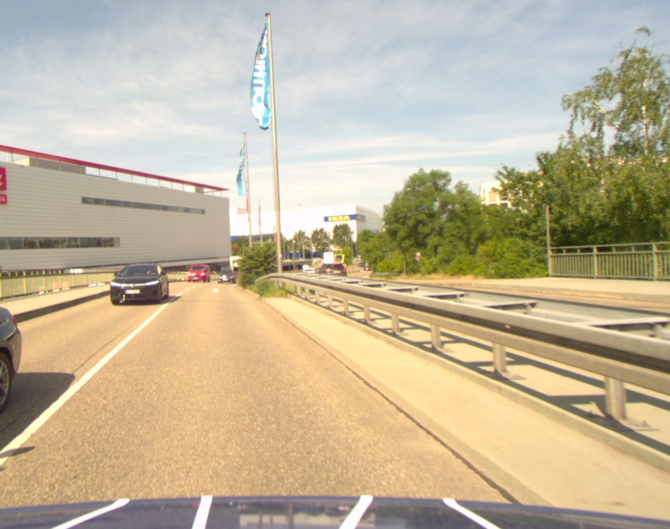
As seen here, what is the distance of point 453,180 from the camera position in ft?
120

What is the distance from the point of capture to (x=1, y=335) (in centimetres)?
431

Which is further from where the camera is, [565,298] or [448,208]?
[448,208]

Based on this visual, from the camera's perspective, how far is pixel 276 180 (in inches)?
753

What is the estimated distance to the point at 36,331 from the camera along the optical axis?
33.6 ft

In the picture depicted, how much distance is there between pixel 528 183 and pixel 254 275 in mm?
14705

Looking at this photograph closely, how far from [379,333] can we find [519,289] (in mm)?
11513

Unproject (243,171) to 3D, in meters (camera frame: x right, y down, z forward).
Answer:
(-7.17, -7.05, 35.16)

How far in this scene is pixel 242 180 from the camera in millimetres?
35438

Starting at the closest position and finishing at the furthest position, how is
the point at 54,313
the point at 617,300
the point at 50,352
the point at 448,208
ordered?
1. the point at 50,352
2. the point at 54,313
3. the point at 617,300
4. the point at 448,208

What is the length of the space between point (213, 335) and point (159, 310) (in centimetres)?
618

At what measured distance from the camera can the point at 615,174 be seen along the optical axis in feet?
69.8

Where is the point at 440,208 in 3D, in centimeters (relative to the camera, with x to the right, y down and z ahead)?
(655, -383, 3577)

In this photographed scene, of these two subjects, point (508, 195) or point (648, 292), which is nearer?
point (648, 292)

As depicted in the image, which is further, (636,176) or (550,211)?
(550,211)

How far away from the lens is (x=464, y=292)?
800 inches

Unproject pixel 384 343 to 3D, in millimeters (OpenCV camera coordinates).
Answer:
(621, 1216, 7767)

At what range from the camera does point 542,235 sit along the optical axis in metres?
25.8

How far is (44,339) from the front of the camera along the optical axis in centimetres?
901

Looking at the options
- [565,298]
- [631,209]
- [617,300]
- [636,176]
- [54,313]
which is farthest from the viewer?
[631,209]

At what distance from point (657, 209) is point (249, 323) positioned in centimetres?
1477

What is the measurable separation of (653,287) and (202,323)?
13559 millimetres

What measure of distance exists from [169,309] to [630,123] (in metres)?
17.5
